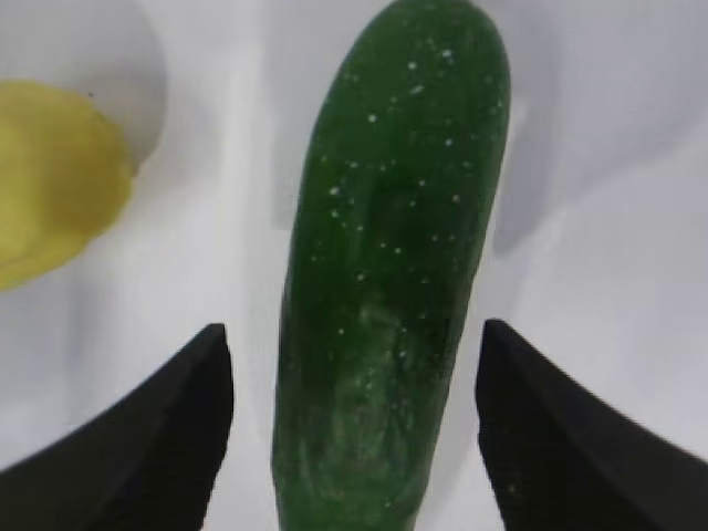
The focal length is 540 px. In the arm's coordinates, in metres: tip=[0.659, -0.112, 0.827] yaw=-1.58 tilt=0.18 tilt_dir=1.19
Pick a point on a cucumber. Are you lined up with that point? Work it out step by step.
Cucumber: pixel (387, 277)
Where the gripper would land: (351, 359)
Gap right in the image ≈ 0.007 m
Gap up in the image ≈ 0.020 m
Image right, in the arm's axes = (cos(yaw), sin(yaw)) = (cos(-1.58), sin(-1.58)) = (-0.009, -1.000)
Image up, in the arm's axes = (-sin(yaw), cos(yaw)) = (1.000, -0.009)
Move = gap right · image right + gap up · image up = 0.007 · (-0.009, -1.000) + 0.020 · (1.000, -0.009) = (0.020, -0.007) m
Goal = tip + move = (0.659, -0.112) + (0.020, -0.007) = (0.679, -0.119) m
Length of the move = √(0.020² + (-0.007)²) = 0.021 m
Lined up (within 0.02 m)? 0.021 ≥ 0.02, so no
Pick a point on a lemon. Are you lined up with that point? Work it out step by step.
Lemon: pixel (49, 181)
Where the gripper would land: (351, 359)
Gap right in the image ≈ -0.066 m
Gap up in the image ≈ 0.037 m
Image right, in the arm's axes = (cos(yaw), sin(yaw)) = (cos(-1.58), sin(-1.58)) = (-0.009, -1.000)
Image up, in the arm's axes = (-sin(yaw), cos(yaw)) = (1.000, -0.009)
Move = gap right · image right + gap up · image up = -0.066 · (-0.009, -1.000) + 0.037 · (1.000, -0.009) = (0.038, 0.066) m
Goal = tip + move = (0.659, -0.112) + (0.038, 0.066) = (0.697, -0.046) m
Length of the move = √(0.038² + 0.066²) = 0.076 m
Lined up (within 0.02 m)? 0.076 ≥ 0.02, so no
